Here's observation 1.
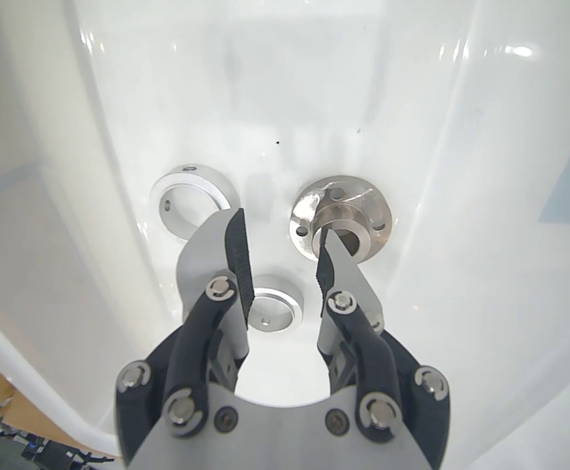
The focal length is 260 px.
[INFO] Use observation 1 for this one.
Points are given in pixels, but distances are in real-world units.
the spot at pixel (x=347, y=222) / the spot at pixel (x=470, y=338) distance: 6 in
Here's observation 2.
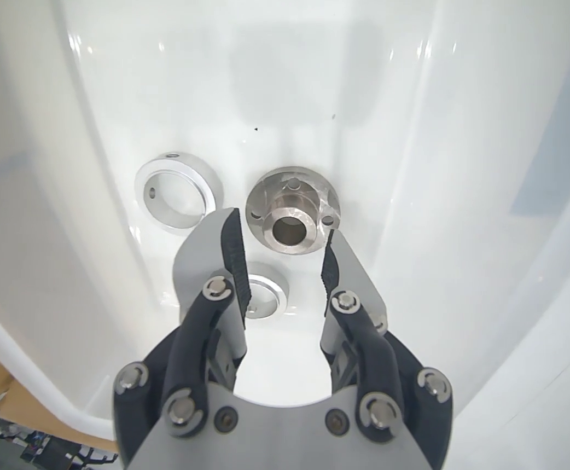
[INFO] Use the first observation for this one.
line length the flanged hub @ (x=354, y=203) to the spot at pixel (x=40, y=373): 7 in
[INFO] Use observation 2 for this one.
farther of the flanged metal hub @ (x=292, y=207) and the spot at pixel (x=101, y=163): the spot at pixel (x=101, y=163)
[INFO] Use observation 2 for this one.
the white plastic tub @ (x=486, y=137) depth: 5 in
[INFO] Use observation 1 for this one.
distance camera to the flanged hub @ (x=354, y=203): 5 in
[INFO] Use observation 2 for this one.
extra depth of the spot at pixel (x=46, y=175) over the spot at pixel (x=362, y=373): 4 in
